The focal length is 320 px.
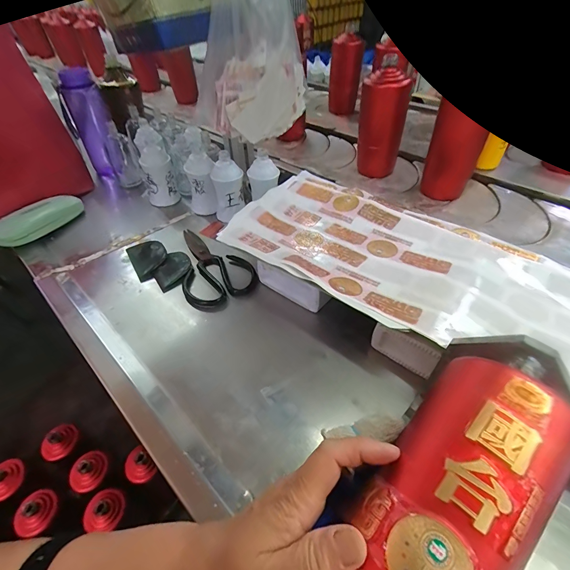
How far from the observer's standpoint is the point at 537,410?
0.600ft

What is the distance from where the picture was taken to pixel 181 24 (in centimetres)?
41.4

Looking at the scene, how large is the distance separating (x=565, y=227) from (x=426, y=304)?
1.121 feet

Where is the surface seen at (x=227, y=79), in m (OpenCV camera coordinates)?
(-0.081, -0.288, 0.444)

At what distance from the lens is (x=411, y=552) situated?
0.160m

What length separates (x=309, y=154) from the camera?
2.416 feet

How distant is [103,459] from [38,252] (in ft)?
1.509

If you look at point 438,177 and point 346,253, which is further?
point 438,177

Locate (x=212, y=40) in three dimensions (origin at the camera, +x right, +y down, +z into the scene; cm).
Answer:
(-9.4, -31.7, 41.1)

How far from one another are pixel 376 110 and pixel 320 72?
66.9cm

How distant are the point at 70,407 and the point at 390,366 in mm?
880

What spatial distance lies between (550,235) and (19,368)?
198.7 centimetres

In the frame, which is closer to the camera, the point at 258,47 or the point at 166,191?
the point at 258,47

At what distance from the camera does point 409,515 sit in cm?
17.0

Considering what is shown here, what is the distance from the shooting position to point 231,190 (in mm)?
547

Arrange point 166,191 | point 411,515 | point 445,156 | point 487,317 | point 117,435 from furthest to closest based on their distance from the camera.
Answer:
point 117,435
point 166,191
point 445,156
point 487,317
point 411,515

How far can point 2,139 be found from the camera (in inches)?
20.19

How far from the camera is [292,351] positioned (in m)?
0.388

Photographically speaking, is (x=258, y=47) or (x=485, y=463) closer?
(x=485, y=463)

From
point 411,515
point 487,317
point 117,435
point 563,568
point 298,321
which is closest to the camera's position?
point 411,515

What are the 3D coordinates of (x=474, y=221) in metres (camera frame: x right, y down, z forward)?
(0.317, -0.107, 0.529)

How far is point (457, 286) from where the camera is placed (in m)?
0.369

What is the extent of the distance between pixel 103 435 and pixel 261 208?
2.807 feet
